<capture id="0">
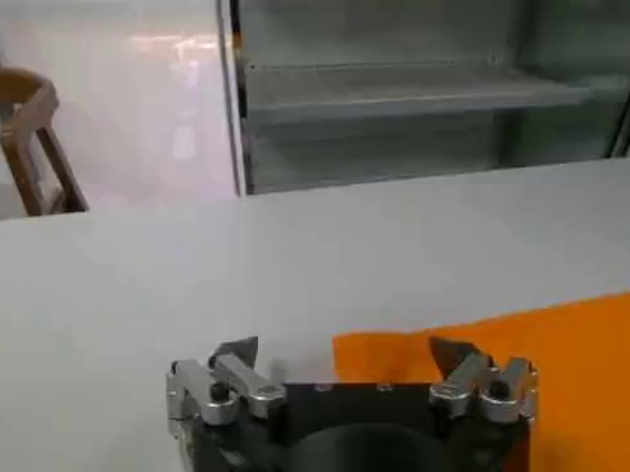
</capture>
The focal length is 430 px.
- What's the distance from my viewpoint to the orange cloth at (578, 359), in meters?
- That's 0.235m.
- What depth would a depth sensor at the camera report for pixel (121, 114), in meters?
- I'd estimate 1.433m.
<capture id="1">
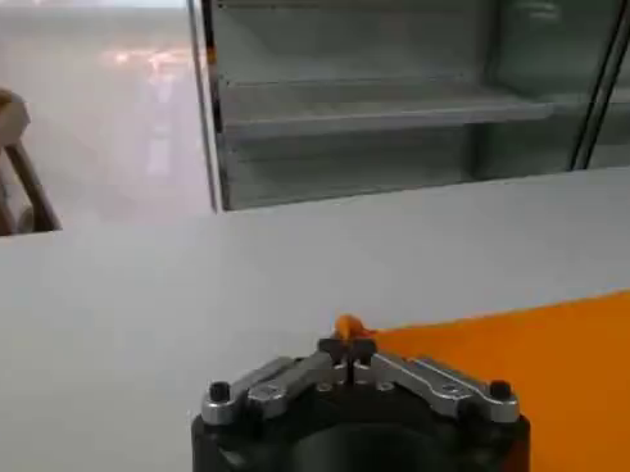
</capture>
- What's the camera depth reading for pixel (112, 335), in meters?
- I'd say 0.271m.
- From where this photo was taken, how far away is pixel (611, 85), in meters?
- Depth: 1.047m.
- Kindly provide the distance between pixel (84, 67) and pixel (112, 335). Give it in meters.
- Around 1.347m.
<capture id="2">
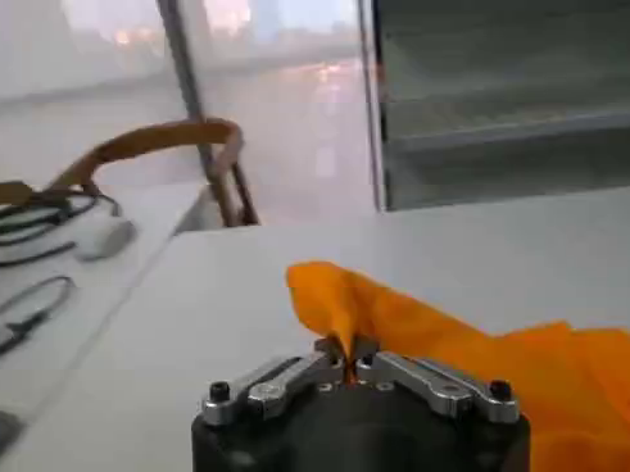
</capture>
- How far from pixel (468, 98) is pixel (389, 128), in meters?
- They're about 0.352m apart.
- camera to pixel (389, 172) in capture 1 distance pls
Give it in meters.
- Roughly 1.483m.
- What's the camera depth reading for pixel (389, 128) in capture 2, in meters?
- Maybe 1.198m.
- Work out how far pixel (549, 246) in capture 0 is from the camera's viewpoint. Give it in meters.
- Estimated at 0.339m.
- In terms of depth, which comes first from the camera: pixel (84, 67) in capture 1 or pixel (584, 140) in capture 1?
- That would be pixel (584, 140) in capture 1.
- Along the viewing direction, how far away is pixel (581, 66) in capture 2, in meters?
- The depth is 1.330m.
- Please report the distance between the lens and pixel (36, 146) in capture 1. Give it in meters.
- Roughly 1.398m.
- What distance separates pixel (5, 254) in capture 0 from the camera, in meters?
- About 0.330m from the camera.
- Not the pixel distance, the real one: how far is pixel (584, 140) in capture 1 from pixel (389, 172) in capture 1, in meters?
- Just about 0.590m.
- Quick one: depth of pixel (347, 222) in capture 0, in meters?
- It's about 0.372m away.
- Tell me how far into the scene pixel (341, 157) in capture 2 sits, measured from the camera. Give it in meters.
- 1.742m from the camera.
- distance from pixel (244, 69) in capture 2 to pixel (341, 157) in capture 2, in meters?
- About 0.506m apart.
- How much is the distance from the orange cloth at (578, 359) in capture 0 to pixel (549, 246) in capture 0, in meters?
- Approximately 0.127m.
